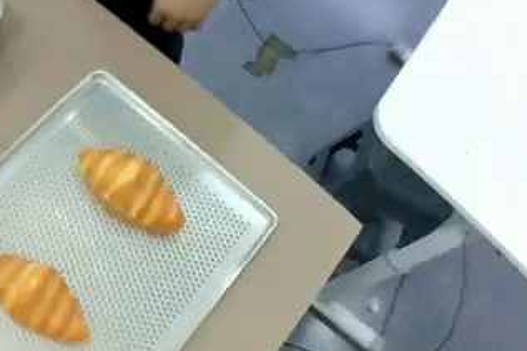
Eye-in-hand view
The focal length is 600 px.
A snug case is made for the tray at x=147, y=290 and another for the golden croissant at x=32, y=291. Which case should the gripper reach for to store the tray at x=147, y=290, the smaller box or the bigger box?
a) the smaller box b) the bigger box

b) the bigger box

Which of the golden croissant or the tray at x=147, y=290 could be photographed in full against the smaller backdrop?
a) the golden croissant b) the tray

a) the golden croissant

